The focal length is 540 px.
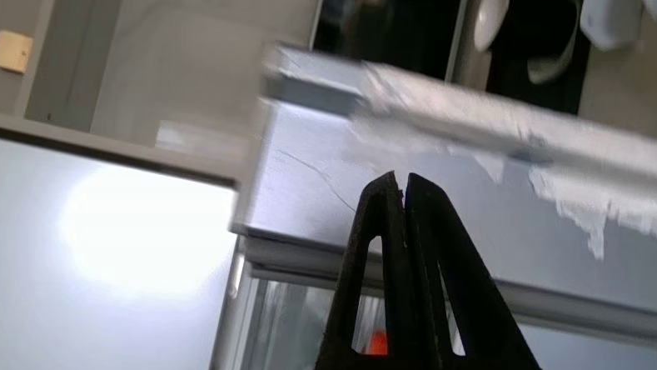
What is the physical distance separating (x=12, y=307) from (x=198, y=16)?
865 millimetres

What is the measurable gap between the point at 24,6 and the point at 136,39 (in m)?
0.233

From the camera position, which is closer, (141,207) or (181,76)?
(141,207)

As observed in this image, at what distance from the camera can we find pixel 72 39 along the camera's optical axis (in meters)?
1.075

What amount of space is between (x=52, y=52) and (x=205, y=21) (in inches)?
16.14

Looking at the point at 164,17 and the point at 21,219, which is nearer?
the point at 21,219

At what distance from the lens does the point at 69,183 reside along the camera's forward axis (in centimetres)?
67.6

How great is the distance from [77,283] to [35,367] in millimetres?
108

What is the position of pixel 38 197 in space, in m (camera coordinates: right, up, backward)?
(-0.350, -0.015, -0.669)

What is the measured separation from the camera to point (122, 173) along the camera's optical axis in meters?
0.691

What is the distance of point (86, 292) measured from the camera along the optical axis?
667 millimetres

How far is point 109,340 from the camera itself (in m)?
0.664

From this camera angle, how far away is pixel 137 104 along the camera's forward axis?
128.6 cm

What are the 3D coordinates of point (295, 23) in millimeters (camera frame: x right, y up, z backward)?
(-81, 396, -1353)

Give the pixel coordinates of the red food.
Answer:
[377, 342]

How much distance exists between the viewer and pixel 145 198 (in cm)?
69.0

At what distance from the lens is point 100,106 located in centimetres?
127.2
